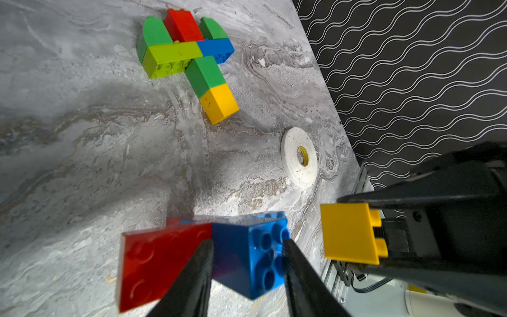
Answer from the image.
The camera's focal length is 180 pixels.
- Is the multicoloured lego assembly near column 178, row 46 positioned nearer to the camera than the white disc near column 296, row 141, or farther away from it? Answer with closer or farther.
- closer
- In comparison with the yellow brick near column 219, row 103, is the white disc near column 296, row 141 positioned left or right in the photo?
- right
- The multicoloured lego assembly near column 178, row 46 needs to end up where the yellow brick near column 219, row 103 is; how far left/right, up/down and forward/back should it go by the camera's axes? In metres, please.
- right 0.044m, down 0.057m, forward 0.022m
- If the multicoloured lego assembly near column 178, row 46 were slid to the white disc near column 296, row 141, which way would it move in the image, down or up?
- down
